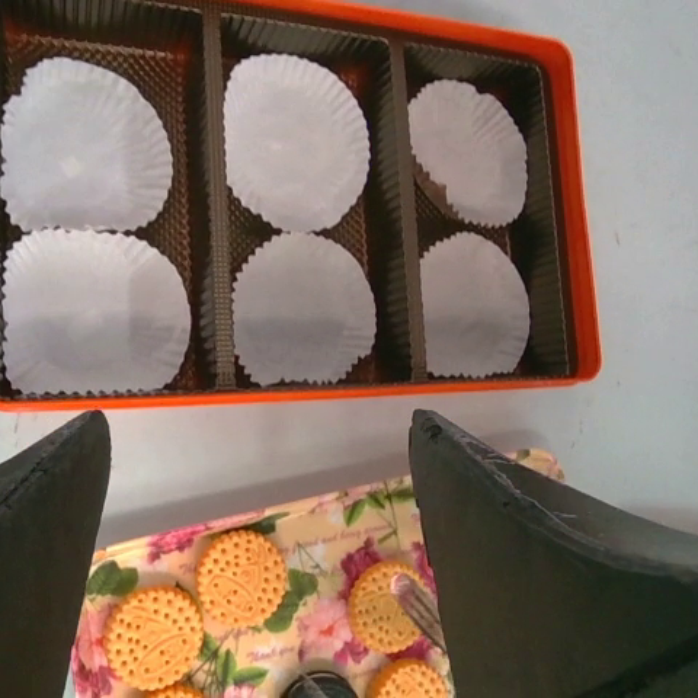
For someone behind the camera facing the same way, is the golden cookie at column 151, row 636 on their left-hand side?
yes
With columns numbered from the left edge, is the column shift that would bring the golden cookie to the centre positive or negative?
positive
